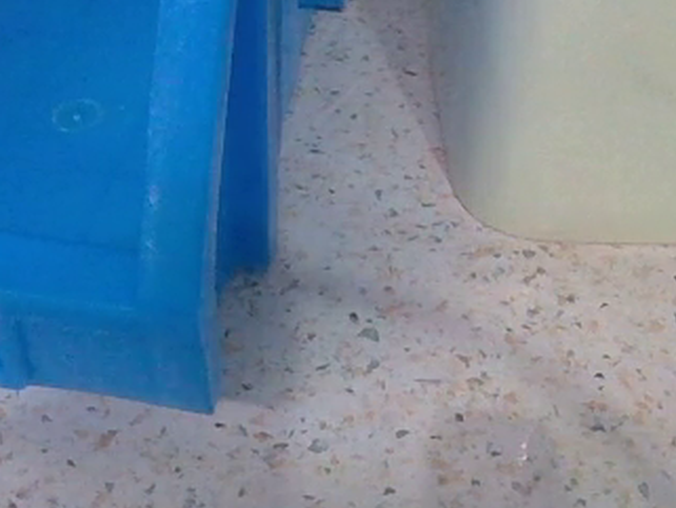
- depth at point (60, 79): 27.9 cm
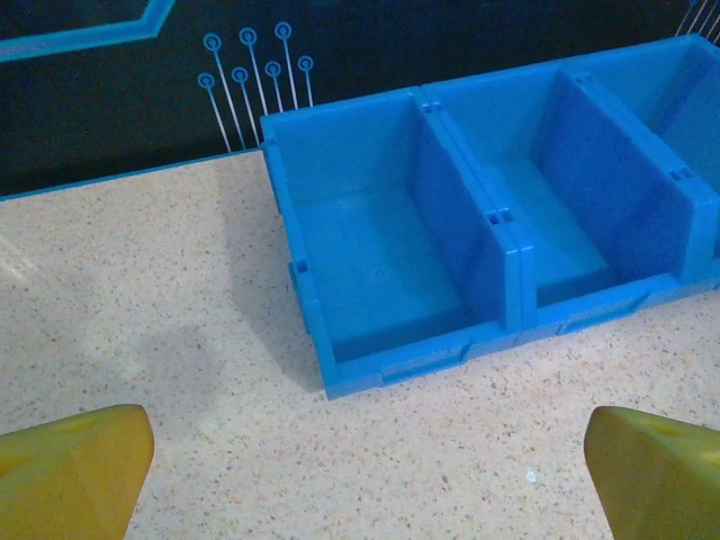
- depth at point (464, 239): 36.5 cm
